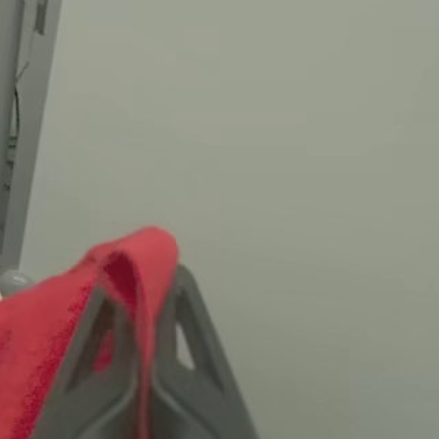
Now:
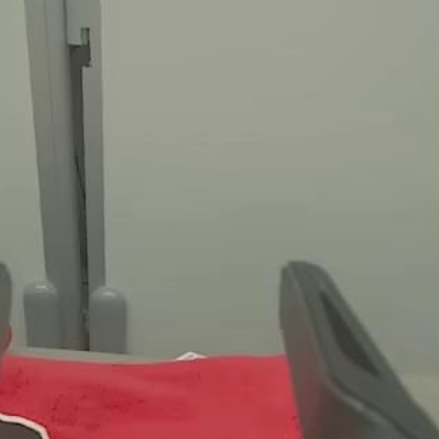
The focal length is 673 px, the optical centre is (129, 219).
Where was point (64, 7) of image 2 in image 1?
out of view
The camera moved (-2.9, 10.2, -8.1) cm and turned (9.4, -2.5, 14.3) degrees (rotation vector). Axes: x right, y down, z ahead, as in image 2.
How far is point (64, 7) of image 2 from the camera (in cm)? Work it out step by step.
Same point in image 1: out of view, so can't triangulate
Depth ≈ 60.4 cm
